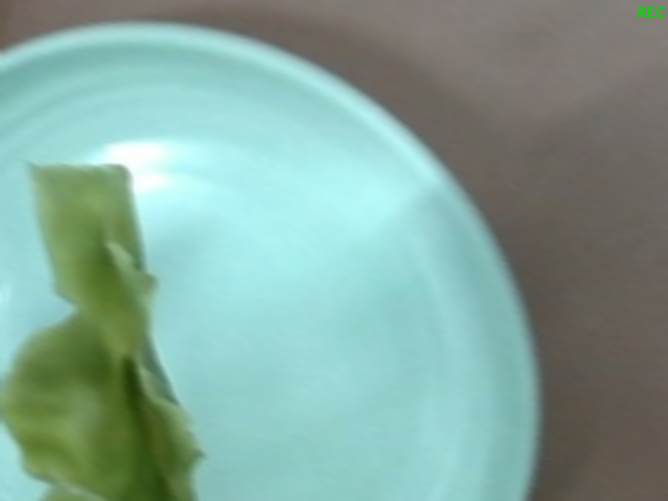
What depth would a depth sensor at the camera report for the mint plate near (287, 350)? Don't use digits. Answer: ten inches
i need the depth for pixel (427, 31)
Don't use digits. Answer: nine inches
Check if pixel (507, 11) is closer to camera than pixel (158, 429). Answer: no
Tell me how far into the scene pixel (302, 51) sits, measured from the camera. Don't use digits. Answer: ten inches
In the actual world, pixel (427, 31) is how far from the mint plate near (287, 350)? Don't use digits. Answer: three inches
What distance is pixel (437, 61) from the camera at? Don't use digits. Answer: nine inches
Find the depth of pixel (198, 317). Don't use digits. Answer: ten inches
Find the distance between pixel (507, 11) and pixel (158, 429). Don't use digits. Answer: six inches
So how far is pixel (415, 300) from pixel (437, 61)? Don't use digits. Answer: two inches
